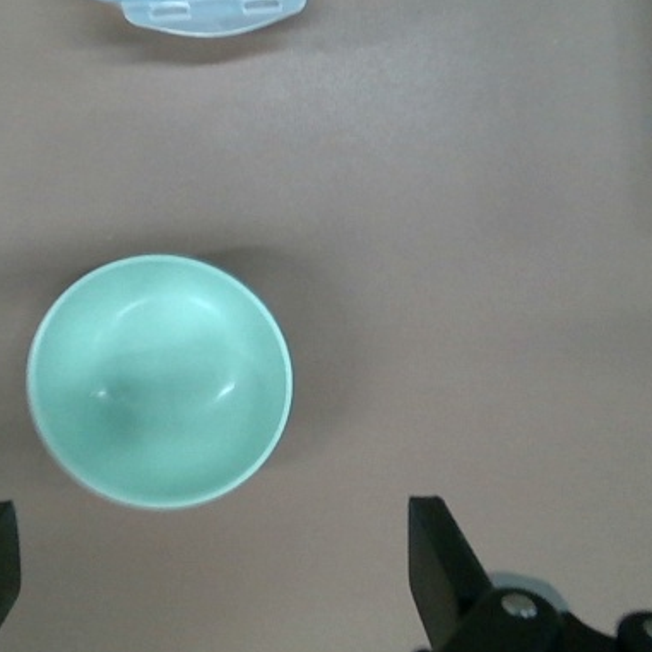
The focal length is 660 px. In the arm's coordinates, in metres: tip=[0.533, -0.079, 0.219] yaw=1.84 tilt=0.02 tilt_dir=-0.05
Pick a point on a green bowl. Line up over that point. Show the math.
Green bowl: pixel (160, 365)
Where the gripper would land: (237, 326)
Error right in the picture ≈ -0.045 m
Error up in the picture ≈ -0.023 m
Picture right, in the arm's axes = (cos(yaw), sin(yaw)) = (cos(1.84), sin(1.84)) = (-0.266, 0.964)
Picture up, in the arm's axes = (-sin(yaw), cos(yaw)) = (-0.964, -0.266)
Move = error right · picture right + error up · picture up = -0.045 · (-0.266, 0.964) + (-0.023) · (-0.964, -0.266) = (0.034, -0.037) m
Target = tip + move = (0.533, -0.079) + (0.034, -0.037) = (0.567, -0.116) m
Length of the move = √(0.034² + (-0.037)²) = 0.050 m
Lined up before the move (within 0.02 m)? 0.050 ≥ 0.02, so no
